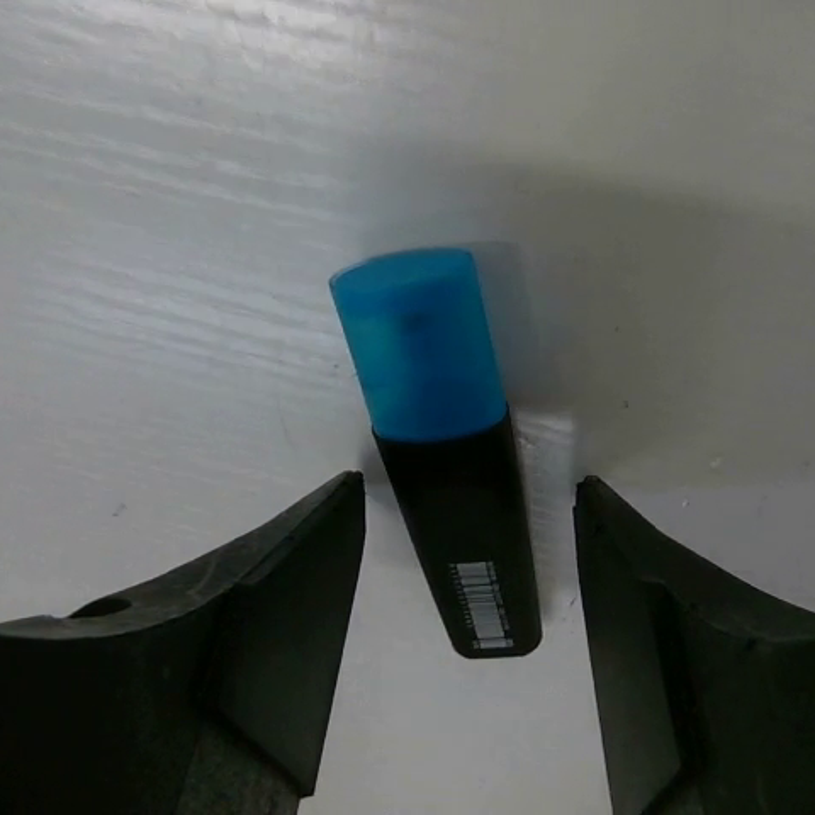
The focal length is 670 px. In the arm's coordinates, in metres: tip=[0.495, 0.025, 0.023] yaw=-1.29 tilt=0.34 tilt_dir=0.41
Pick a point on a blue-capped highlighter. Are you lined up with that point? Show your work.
Blue-capped highlighter: pixel (447, 442)
Spot straight below the gripper: (467, 488)
Offset right in the image ~ -0.002 m
Offset up in the image ~ 0.022 m
Image right, in the arm's axes = (cos(yaw), sin(yaw)) = (cos(-1.29), sin(-1.29)) = (0.277, -0.961)
Image up, in the arm's axes = (-sin(yaw), cos(yaw)) = (0.961, 0.277)
Move = offset right * image right + offset up * image up = -0.002 * (0.277, -0.961) + 0.022 * (0.961, 0.277) = (0.021, 0.008) m
Goal = tip + move = (0.495, 0.025) + (0.021, 0.008) = (0.516, 0.033) m
Length of the move = sqrt(0.021**2 + 0.008**2) = 0.022 m
Lined up (within 0.02 m)? 0.022 >= 0.02, so no
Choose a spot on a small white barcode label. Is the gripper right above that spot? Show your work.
Small white barcode label: pixel (479, 598)
Spot straight below the gripper: (467, 488)
Offset right in the image ~ 0.004 m
Offset up in the image ~ -0.024 m
Image right, in the arm's axes = (cos(yaw), sin(yaw)) = (cos(-1.29), sin(-1.29)) = (0.277, -0.961)
Image up, in the arm's axes = (-sin(yaw), cos(yaw)) = (0.961, 0.277)
Move = offset right * image right + offset up * image up = 0.004 * (0.277, -0.961) + (-0.024) * (0.961, 0.277) = (-0.022, -0.010) m
Goal = tip + move = (0.495, 0.025) + (-0.022, -0.010) = (0.473, 0.015) m
Length of the move = sqrt((-0.022)**2 + (-0.010)**2) = 0.024 m
Lined up (within 0.02 m)? 0.024 >= 0.02, so no
